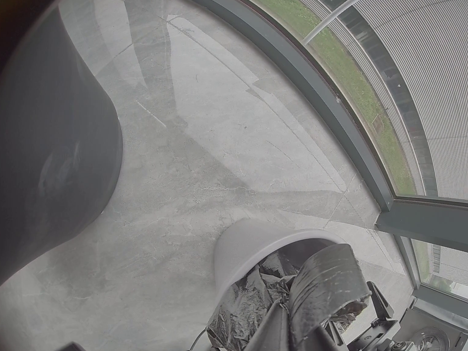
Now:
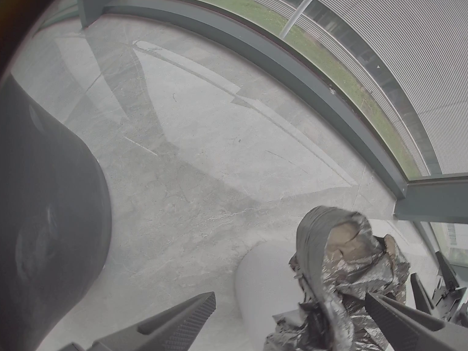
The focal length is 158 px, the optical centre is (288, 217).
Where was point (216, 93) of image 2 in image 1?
[234, 82]
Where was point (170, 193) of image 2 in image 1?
[176, 159]
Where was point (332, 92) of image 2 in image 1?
[338, 101]
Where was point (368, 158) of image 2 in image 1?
[360, 167]
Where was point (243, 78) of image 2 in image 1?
[261, 73]
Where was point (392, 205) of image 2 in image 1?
[375, 215]
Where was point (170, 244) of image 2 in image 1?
[166, 203]
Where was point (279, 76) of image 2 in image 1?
[293, 77]
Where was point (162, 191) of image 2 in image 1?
[170, 156]
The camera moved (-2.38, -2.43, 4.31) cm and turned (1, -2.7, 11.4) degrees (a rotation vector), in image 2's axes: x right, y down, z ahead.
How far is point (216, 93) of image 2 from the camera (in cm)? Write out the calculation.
Match in image 1: (234, 82)
Lens distortion: too large to triangulate
Estimated depth: about 26.0 cm
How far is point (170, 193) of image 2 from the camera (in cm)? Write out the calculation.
Match in image 1: (176, 159)
Lens distortion: too large to triangulate
Estimated depth: about 24.5 cm
